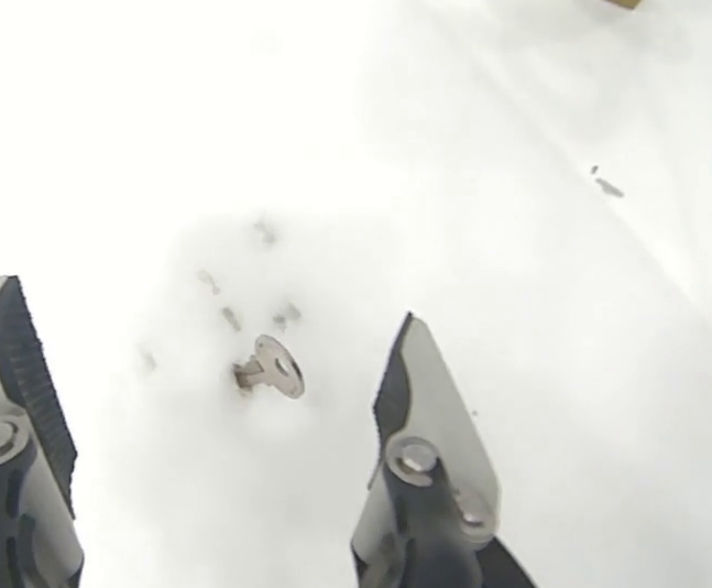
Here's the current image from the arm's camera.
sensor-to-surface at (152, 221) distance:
17 cm
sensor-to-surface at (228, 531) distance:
16 cm
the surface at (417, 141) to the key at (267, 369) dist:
8 cm
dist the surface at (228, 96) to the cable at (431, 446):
not in view
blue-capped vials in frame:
nope
